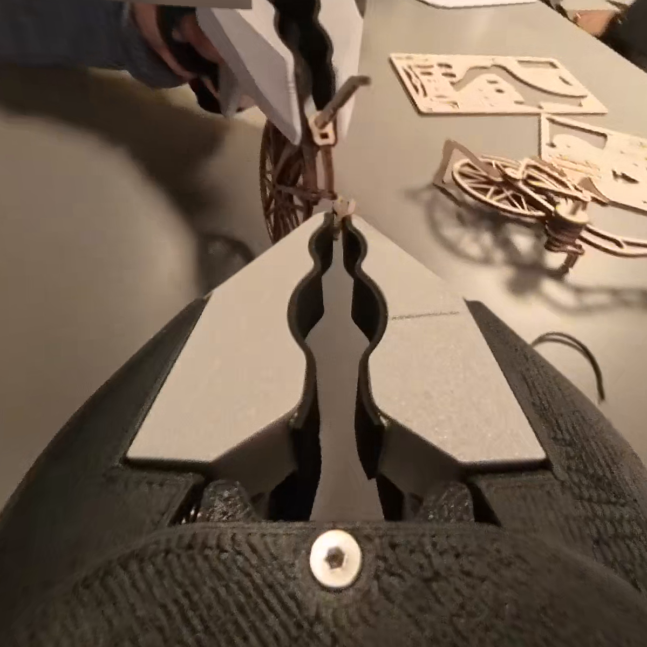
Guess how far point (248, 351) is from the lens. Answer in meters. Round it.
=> 0.09 m
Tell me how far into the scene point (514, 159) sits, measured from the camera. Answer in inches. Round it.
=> 11 in
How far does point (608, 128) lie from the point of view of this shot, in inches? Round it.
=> 12 in
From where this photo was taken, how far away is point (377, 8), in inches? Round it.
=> 16 in
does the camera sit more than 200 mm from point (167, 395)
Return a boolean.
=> False
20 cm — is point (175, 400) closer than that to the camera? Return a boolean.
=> True
